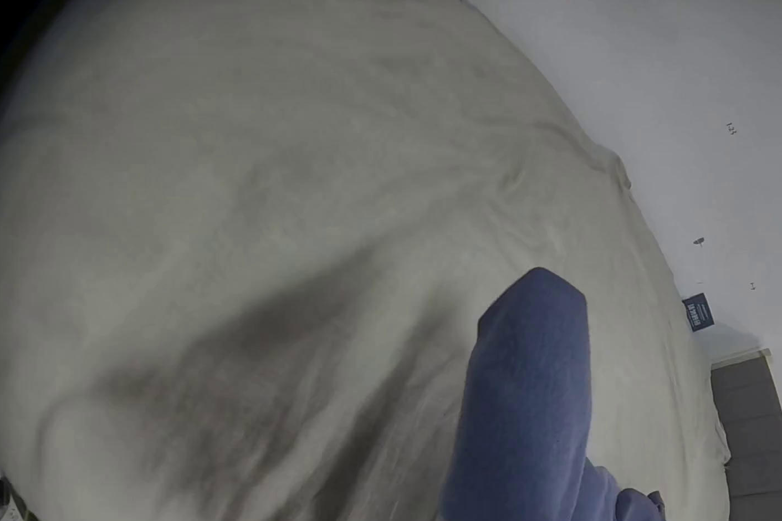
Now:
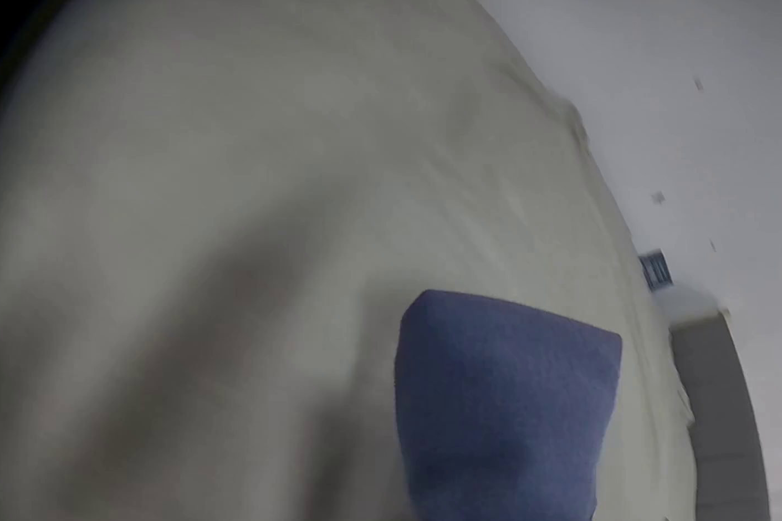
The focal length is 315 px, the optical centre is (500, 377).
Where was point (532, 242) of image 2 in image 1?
[569, 269]
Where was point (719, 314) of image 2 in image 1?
[760, 354]
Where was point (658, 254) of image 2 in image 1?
[700, 296]
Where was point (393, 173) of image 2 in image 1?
[462, 207]
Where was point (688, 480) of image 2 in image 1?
[722, 517]
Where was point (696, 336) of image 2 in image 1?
[736, 374]
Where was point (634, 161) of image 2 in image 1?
[673, 204]
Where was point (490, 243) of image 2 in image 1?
[532, 265]
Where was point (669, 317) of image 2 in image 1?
[710, 357]
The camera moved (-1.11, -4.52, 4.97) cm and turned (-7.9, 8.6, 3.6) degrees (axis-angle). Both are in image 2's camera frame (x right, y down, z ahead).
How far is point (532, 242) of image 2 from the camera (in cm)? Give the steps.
Same point in image 1: (569, 269)
Lens distortion: too large to triangulate
Depth ≈ 26.8 cm
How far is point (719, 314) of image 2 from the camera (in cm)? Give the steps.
Same point in image 1: (760, 354)
Lens distortion: too large to triangulate
Depth ≈ 116.7 cm
